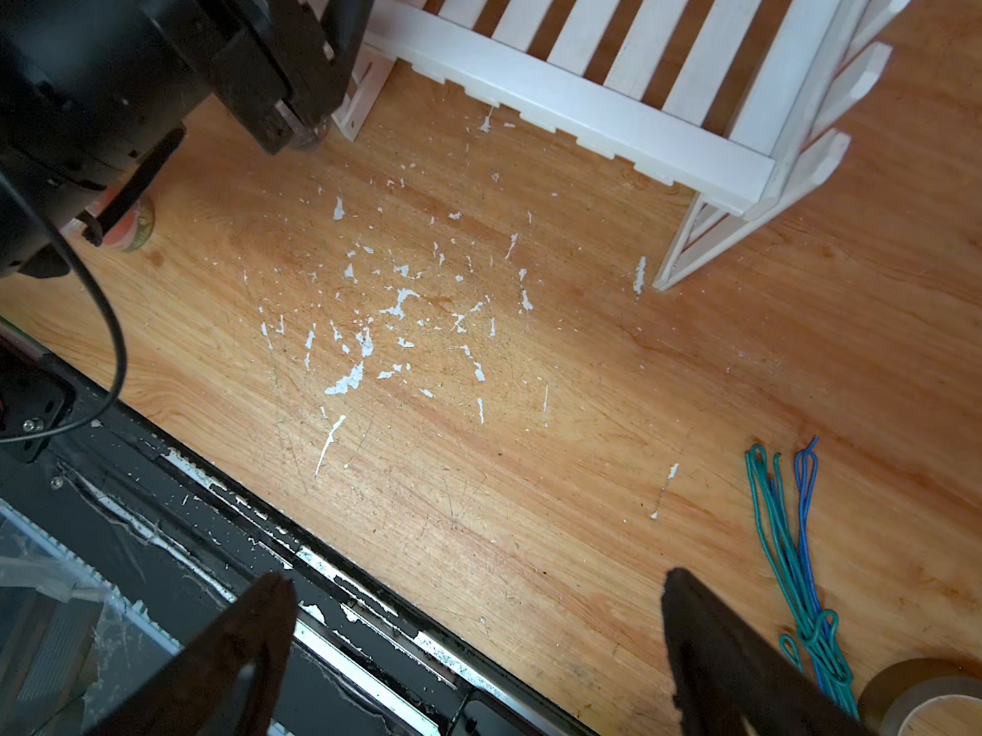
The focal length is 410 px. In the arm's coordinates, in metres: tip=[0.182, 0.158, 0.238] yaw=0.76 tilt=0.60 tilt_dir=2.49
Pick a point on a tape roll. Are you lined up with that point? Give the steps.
Tape roll: pixel (914, 683)
Going straight down, the gripper lands at: (506, 468)
Offset right in the picture ≈ 0.261 m
Offset up in the picture ≈ -0.119 m
Picture right, in the arm's axes = (cos(yaw), sin(yaw)) = (cos(0.76), sin(0.76)) = (0.725, 0.689)
Picture up, in the arm's axes = (-sin(yaw), cos(yaw)) = (-0.689, 0.725)
Move = offset right · picture right + offset up · picture up = 0.261 · (0.725, 0.689) + (-0.119) · (-0.689, 0.725) = (0.271, 0.094) m
Target = tip + move = (0.182, 0.158) + (0.271, 0.094) = (0.453, 0.252) m
Distance to move = √(0.271² + 0.094²) = 0.287 m
Lined up (within 0.02 m)? 0.287 ≥ 0.02, so no
